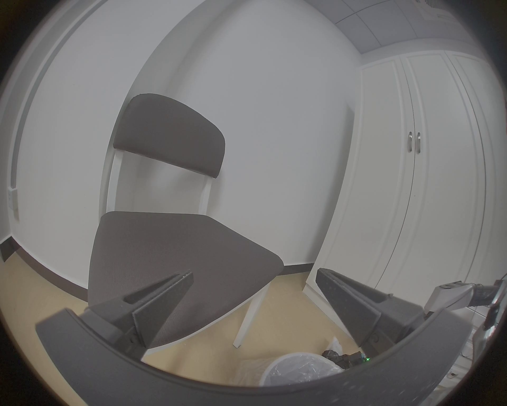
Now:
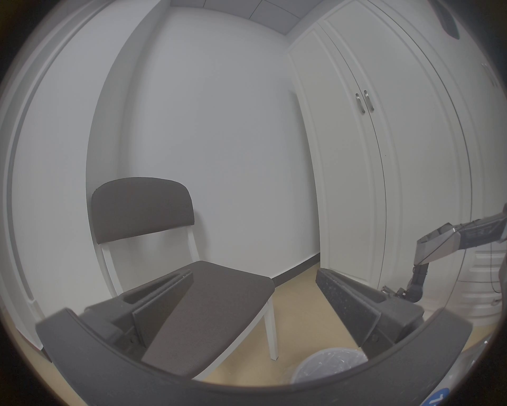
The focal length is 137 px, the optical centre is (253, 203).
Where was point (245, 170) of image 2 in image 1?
[282, 153]
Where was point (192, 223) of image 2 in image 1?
[215, 176]
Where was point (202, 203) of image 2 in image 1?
[230, 163]
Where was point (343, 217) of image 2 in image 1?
[353, 237]
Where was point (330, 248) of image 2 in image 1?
[327, 260]
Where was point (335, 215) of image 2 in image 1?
[346, 231]
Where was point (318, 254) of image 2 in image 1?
[310, 263]
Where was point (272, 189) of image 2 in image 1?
[297, 183]
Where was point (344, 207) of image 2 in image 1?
[358, 227]
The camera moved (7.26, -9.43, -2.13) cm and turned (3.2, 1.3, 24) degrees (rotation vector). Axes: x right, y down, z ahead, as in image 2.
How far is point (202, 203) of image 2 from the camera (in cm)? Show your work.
Match in image 1: (230, 163)
Lens distortion: small
Corrected for the turn = (230, 163) rotated by (-3.2, -1.3, -24) degrees = (215, 184)
Parallax in y = 184 - 203 = -19 px
Pixels from centre = 184 - 203 = -19 px
Depth = (focal length * move down - pixels from centre * move ahead) / parallax = (137 * (-9.43) - (-19) * (-2.13)) / (-19) = (-1291.91 - 40.47) / (-19) = -1332.38 / (-19) = 70.1 cm
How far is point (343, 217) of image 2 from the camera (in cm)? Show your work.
Match in image 1: (353, 237)
Lens distortion: too large to triangulate
Estimated depth ≈ 65.8 cm
